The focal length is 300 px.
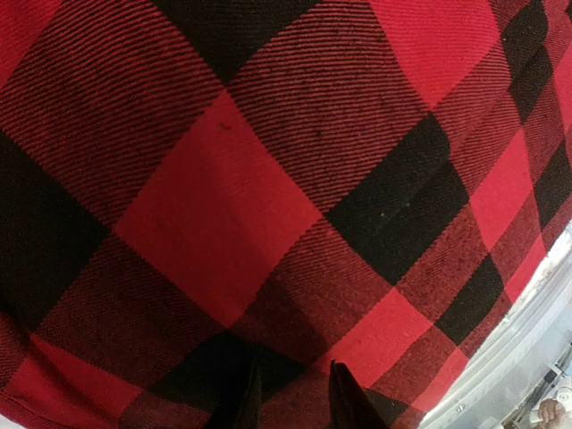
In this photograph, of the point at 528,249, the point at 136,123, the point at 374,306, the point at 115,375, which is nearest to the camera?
the point at 136,123

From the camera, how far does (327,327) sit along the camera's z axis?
0.09m

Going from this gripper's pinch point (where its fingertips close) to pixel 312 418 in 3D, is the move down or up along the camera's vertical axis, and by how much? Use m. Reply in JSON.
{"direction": "down", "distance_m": 0.030}

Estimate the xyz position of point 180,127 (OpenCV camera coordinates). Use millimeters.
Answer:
(-23, -19, 56)

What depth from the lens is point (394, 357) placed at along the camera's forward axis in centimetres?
11.4

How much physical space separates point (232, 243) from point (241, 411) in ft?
0.14

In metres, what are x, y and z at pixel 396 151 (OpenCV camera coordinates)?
(0.028, -0.018, 0.075)

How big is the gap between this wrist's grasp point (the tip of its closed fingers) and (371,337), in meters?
0.03

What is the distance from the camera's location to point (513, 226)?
11.6 cm

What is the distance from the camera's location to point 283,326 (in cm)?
8.6

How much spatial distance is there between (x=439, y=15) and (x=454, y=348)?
0.15 meters

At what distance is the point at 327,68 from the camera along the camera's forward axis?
61 mm

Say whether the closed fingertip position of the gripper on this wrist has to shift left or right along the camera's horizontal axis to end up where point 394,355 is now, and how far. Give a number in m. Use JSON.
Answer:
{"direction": "right", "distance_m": 0.042}

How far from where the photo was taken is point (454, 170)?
8.7cm

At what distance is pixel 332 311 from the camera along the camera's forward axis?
0.09 metres

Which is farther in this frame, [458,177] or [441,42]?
[458,177]

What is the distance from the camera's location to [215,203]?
0.214 ft

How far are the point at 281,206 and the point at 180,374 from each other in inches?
2.35

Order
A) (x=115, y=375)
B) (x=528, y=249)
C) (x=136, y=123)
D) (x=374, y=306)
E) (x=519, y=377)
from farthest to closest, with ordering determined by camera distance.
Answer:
(x=519, y=377) → (x=528, y=249) → (x=374, y=306) → (x=115, y=375) → (x=136, y=123)

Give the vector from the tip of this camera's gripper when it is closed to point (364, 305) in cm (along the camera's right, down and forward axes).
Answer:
(2.3, -2.5, 0.2)

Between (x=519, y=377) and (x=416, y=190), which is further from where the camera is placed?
(x=519, y=377)

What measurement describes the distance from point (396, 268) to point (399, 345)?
4.1cm

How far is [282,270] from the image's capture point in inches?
3.07

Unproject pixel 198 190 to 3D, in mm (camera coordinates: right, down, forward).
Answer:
(-20, -6, 63)

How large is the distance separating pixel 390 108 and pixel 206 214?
52 mm

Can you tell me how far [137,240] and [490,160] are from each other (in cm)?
11.5

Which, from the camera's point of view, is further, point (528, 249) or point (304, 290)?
point (528, 249)
